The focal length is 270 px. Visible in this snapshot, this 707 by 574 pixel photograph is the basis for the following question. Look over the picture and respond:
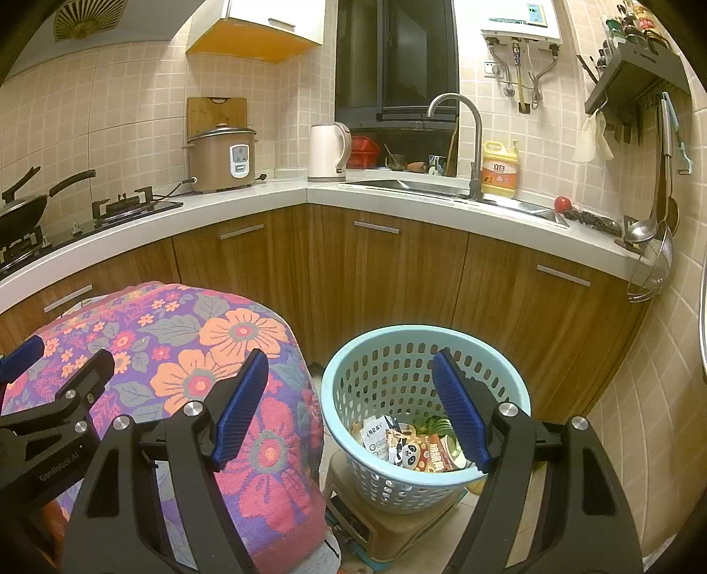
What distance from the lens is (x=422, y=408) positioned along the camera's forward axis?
0.463 m

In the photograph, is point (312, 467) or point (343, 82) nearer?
point (312, 467)

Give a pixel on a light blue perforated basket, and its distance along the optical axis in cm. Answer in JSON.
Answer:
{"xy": [349, 397], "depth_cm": 38.7}

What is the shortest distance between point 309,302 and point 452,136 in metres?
0.922

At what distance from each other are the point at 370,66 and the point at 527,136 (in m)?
0.921

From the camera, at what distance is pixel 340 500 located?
0.441 metres

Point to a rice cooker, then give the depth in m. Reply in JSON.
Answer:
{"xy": [223, 159], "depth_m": 0.791}

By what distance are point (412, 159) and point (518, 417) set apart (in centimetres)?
132.4

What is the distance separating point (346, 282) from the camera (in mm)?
871

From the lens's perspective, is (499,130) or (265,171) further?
(265,171)

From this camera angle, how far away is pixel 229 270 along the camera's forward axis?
69.5 cm

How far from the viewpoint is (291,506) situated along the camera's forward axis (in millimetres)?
142

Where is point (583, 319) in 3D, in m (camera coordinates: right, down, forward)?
(0.538, 0.075, 0.460)

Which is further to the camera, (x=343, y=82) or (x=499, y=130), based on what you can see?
(x=343, y=82)

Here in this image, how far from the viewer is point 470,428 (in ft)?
0.233

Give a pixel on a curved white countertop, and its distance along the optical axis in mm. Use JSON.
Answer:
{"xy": [274, 198], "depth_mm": 732}

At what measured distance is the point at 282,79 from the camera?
3.535 feet

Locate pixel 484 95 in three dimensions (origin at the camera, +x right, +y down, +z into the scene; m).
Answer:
(0.544, -0.795, 0.822)

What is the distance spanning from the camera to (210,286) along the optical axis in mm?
655

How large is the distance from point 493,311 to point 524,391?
35.5cm
